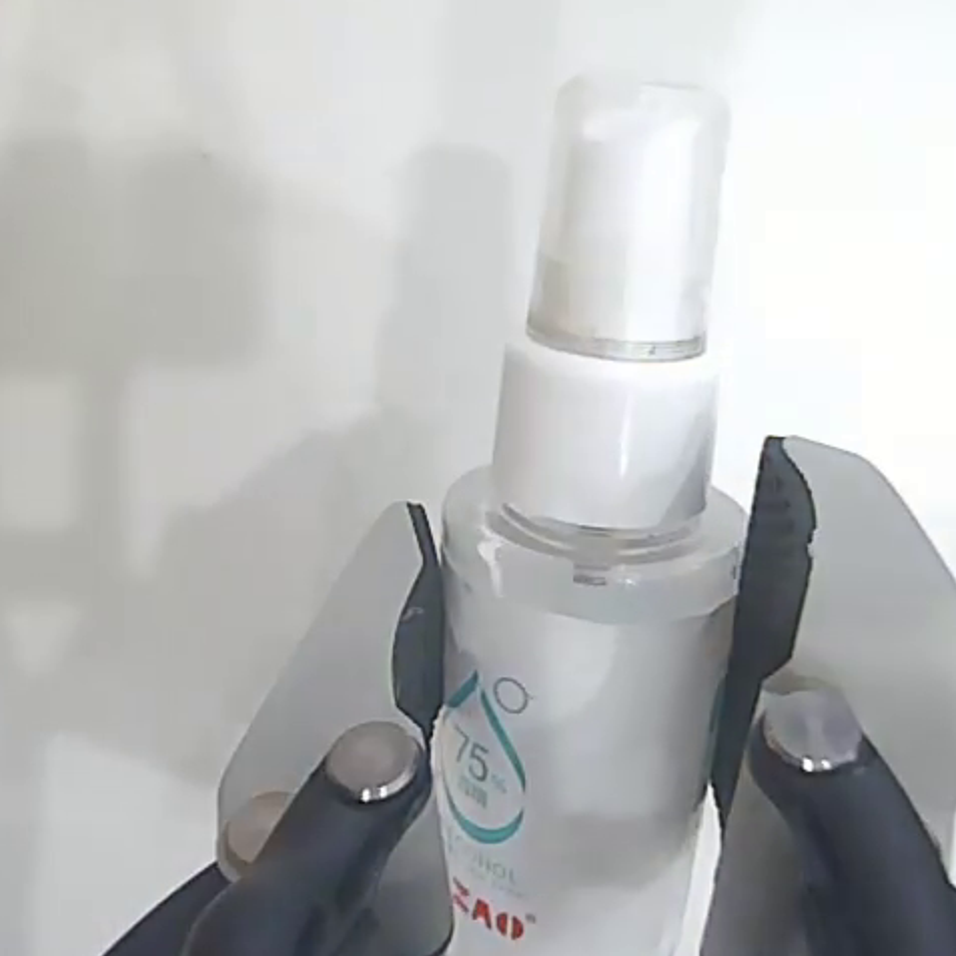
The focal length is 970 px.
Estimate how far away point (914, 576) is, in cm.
10.3
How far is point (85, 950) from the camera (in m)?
0.21
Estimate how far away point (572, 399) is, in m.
0.10
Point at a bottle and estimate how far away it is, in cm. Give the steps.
Location: (588, 552)
Opposite edges: (446, 582), (730, 620)
Size in pixels = √((730 - 446)² + (620 - 582)²) = 287 px
Real size ≈ 3.3 cm
Depth = focal length · real size / size in pixels = 970 · 3.3 / 287 = 11.2 cm
